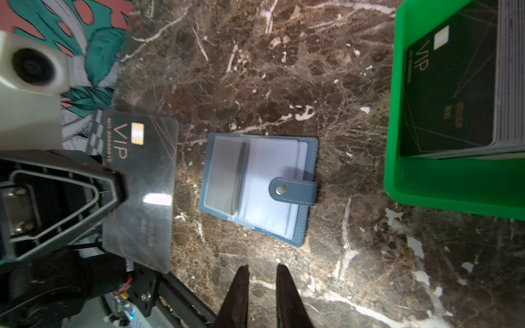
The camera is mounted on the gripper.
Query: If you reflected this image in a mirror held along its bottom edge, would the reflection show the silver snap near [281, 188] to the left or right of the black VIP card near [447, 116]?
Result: left
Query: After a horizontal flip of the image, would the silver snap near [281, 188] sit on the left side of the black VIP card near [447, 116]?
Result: no
